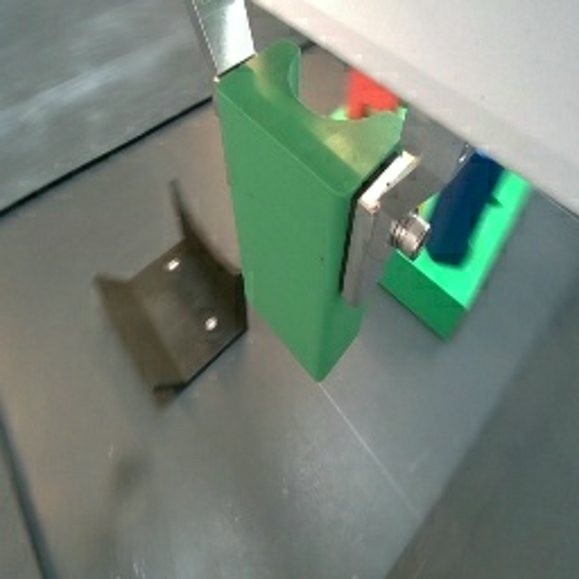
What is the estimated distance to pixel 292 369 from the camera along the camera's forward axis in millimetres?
356

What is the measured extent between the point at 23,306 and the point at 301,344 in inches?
13.93

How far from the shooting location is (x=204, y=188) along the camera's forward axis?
46.6 cm

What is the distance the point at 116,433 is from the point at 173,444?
0.054m

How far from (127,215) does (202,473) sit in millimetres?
263

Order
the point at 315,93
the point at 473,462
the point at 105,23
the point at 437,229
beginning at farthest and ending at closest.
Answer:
the point at 315,93 > the point at 105,23 > the point at 437,229 > the point at 473,462

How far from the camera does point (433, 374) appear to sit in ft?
1.171

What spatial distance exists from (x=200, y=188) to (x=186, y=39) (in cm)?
19.7

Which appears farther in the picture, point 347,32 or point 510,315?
point 510,315

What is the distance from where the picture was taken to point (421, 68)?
0.232ft

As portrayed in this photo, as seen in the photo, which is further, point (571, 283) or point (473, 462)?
point (571, 283)

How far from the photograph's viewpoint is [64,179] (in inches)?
18.28

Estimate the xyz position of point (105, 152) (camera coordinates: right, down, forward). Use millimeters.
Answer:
(-244, -141, 482)

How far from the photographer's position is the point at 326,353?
0.171 m

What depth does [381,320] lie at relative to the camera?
0.384 metres

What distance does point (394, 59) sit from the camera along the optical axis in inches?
2.91

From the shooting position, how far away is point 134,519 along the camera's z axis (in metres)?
0.292

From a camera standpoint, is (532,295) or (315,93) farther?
(315,93)

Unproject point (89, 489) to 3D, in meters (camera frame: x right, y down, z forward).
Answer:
(-0.167, 0.129, 0.301)

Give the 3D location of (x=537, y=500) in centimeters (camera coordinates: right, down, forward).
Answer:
(18.6, 11.6, 25.5)

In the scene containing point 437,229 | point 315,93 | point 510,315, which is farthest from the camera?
point 315,93

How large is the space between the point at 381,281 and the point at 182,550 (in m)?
0.279

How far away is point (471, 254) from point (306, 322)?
0.907ft
